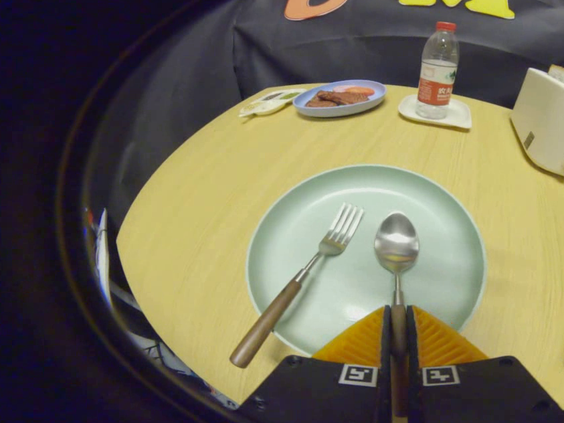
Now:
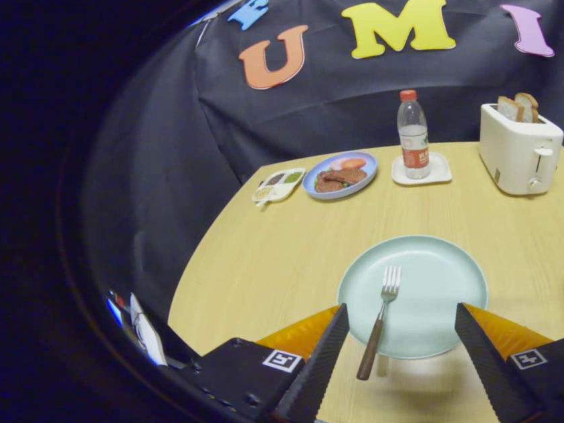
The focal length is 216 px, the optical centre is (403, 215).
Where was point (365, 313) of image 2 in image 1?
[284, 264]
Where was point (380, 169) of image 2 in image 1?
[387, 100]
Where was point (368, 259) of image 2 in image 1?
[323, 186]
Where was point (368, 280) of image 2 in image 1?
[312, 215]
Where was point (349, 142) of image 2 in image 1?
[368, 77]
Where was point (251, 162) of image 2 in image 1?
[259, 84]
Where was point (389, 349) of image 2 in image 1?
[298, 329]
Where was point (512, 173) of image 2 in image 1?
[550, 141]
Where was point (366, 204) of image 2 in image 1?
[355, 130]
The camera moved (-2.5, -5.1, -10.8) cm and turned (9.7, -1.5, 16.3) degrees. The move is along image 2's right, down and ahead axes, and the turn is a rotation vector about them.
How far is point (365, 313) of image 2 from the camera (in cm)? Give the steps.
Same point in image 1: (284, 264)
Lens distortion: too large to triangulate
Depth ≈ 26.0 cm
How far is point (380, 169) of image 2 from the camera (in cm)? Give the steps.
Same point in image 1: (387, 100)
Lens distortion: too large to triangulate
Depth ≈ 56.5 cm
